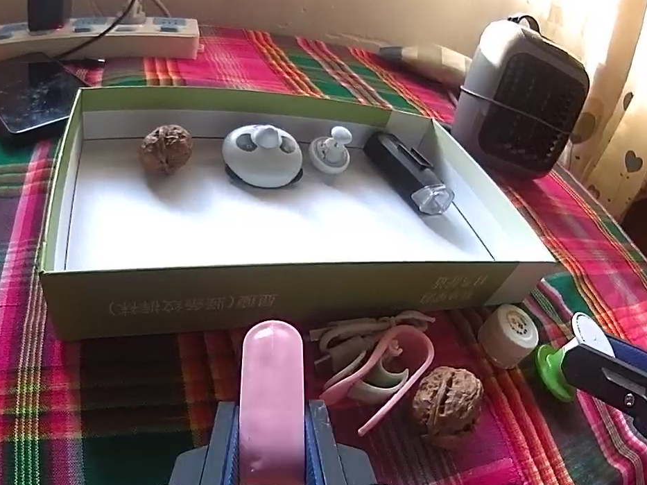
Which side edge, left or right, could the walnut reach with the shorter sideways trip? left
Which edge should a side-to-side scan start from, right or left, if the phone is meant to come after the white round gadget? right
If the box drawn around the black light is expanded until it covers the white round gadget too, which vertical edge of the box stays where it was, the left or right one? right
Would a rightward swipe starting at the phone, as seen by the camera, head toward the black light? yes
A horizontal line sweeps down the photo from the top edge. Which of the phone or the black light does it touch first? the phone
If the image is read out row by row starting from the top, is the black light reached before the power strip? no
